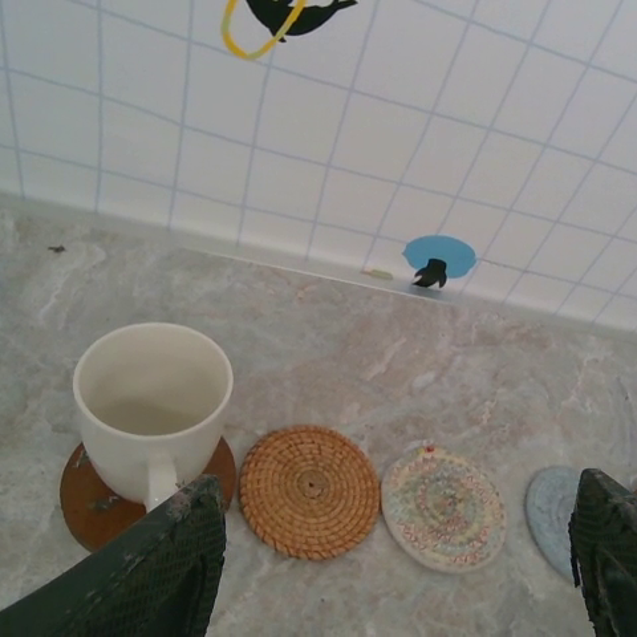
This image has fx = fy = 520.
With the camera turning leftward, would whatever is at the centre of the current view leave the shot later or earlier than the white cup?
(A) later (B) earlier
B

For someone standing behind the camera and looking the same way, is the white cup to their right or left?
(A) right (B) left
B

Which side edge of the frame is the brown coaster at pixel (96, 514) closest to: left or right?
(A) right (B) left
B

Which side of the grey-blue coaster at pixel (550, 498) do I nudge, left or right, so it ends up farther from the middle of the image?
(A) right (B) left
B

